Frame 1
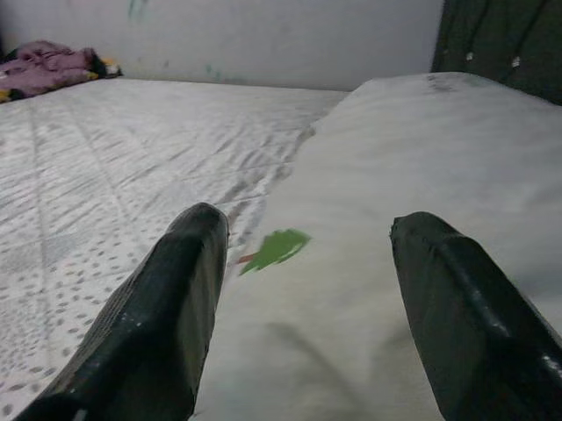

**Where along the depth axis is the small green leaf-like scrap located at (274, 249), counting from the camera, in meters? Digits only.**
0.223

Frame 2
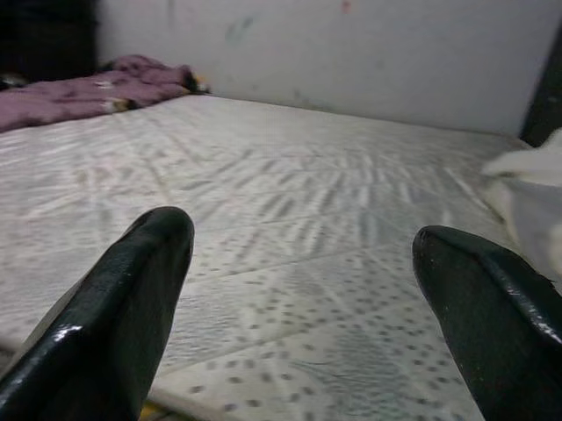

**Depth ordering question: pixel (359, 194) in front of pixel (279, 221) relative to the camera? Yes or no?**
no

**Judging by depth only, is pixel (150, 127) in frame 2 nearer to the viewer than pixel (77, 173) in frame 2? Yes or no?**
no

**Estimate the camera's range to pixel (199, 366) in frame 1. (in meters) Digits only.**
0.074

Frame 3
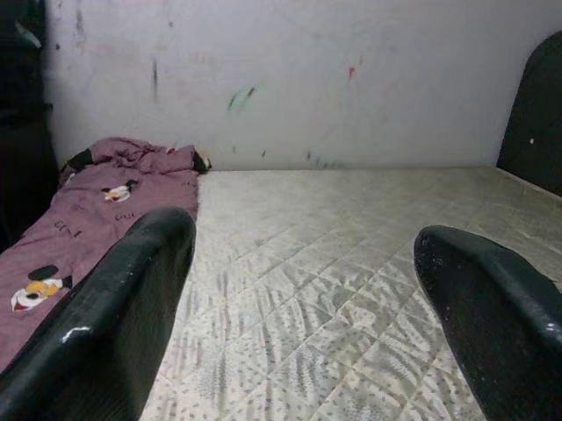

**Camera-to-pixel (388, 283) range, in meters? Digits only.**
0.784

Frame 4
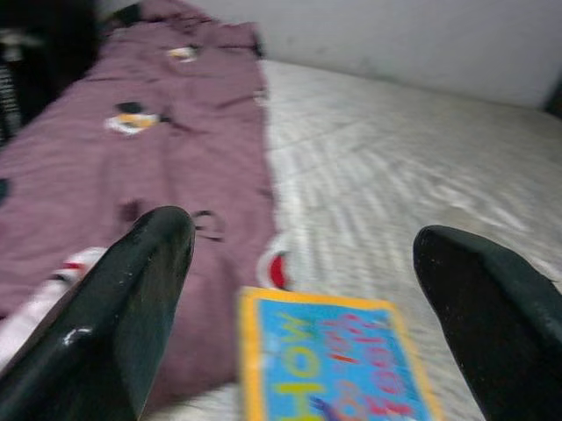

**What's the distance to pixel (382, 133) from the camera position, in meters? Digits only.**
0.918

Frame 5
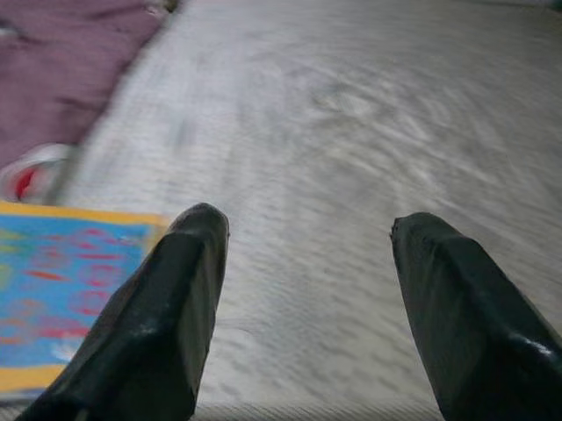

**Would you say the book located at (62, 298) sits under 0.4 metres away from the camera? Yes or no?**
yes

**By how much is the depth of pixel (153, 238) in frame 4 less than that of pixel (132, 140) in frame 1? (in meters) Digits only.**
0.681

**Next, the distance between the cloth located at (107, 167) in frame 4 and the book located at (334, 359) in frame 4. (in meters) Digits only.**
0.411

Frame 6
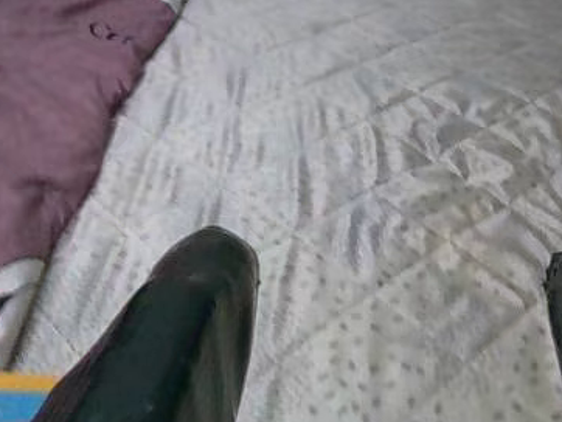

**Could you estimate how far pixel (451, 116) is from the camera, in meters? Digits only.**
0.707

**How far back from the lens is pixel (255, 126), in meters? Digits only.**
0.680

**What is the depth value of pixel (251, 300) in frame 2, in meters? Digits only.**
0.352

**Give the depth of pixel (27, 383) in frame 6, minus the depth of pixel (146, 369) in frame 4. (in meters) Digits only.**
0.348

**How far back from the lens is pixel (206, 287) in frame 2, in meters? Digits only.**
0.363

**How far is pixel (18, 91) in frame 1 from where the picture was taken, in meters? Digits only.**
1.158

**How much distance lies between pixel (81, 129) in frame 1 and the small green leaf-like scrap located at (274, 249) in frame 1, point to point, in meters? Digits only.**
0.789

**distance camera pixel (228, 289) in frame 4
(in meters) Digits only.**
0.330

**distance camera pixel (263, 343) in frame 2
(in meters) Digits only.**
0.303

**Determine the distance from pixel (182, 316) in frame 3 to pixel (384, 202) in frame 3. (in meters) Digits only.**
0.776

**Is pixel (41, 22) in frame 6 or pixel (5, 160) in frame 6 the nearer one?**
pixel (5, 160) in frame 6

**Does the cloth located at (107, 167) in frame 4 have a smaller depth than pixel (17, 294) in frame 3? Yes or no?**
yes

